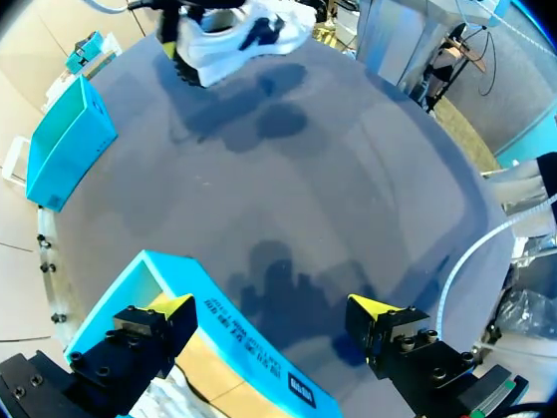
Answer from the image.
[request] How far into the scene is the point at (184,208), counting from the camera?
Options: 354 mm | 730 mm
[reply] 354 mm
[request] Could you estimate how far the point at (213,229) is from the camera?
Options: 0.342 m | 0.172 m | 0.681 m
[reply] 0.342 m
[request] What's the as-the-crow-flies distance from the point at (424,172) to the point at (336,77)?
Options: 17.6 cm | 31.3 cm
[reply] 31.3 cm
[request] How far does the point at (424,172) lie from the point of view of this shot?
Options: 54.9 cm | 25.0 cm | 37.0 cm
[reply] 37.0 cm
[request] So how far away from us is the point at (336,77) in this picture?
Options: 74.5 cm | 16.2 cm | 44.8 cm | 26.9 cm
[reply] 44.8 cm
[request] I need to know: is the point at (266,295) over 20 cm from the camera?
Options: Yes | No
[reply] Yes
